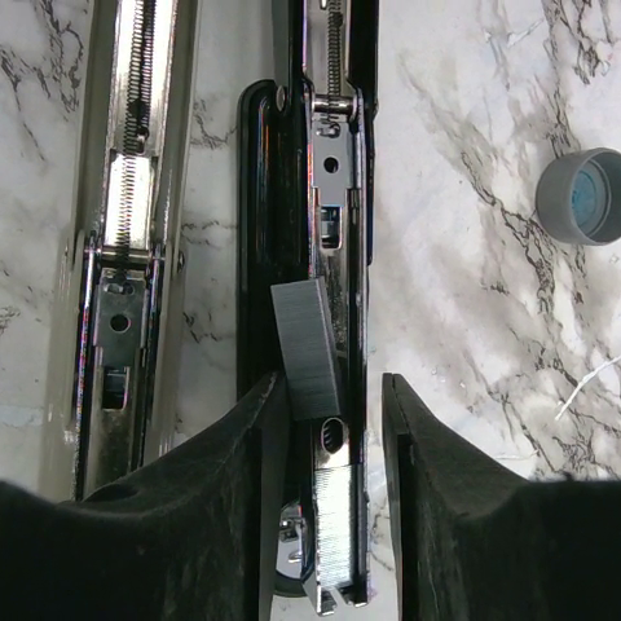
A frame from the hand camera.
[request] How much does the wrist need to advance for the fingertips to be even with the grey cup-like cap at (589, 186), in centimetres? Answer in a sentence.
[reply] For the fingertips to be even with the grey cup-like cap at (589, 186), the arm must advance 8.4cm.
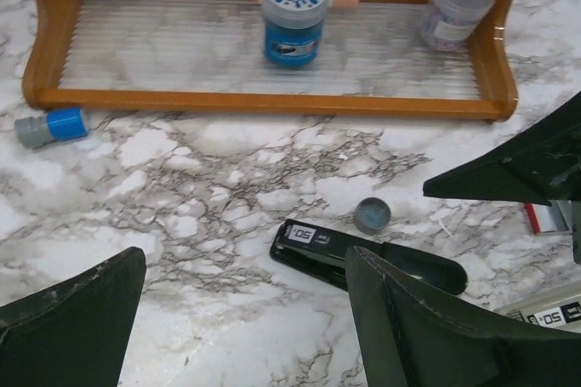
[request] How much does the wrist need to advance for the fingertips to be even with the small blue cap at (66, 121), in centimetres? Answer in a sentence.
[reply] For the fingertips to be even with the small blue cap at (66, 121), the arm must advance 21.3cm.
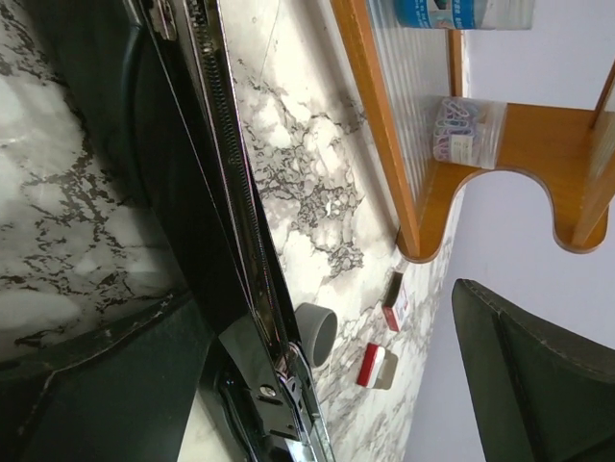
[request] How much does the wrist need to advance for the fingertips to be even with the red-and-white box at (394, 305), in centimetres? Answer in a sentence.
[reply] For the fingertips to be even with the red-and-white box at (394, 305), the arm must advance 12.3cm.
